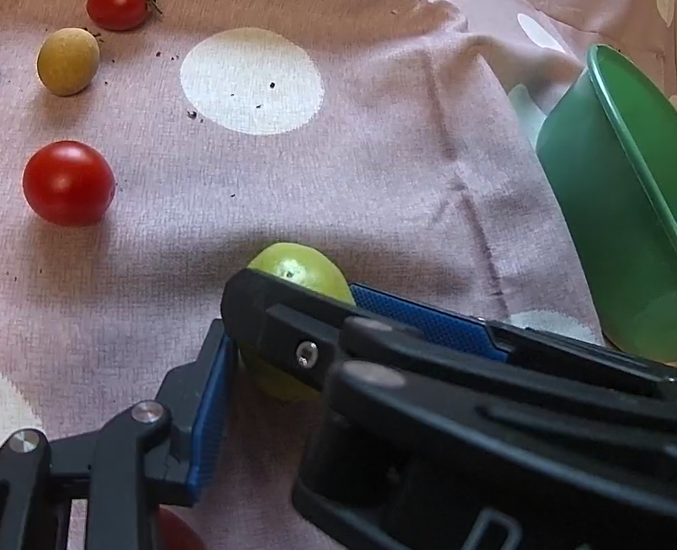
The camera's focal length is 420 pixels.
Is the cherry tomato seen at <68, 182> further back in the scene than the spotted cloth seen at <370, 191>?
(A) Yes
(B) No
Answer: B
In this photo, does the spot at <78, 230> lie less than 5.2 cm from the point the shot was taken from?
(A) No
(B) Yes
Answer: A
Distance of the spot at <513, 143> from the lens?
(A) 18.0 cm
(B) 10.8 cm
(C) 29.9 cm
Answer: A
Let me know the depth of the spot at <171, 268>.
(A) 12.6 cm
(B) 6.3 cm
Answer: A
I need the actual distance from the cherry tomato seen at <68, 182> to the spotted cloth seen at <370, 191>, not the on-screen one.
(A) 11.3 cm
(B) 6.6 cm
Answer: A
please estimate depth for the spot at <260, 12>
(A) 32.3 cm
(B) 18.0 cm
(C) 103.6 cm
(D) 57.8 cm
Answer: B
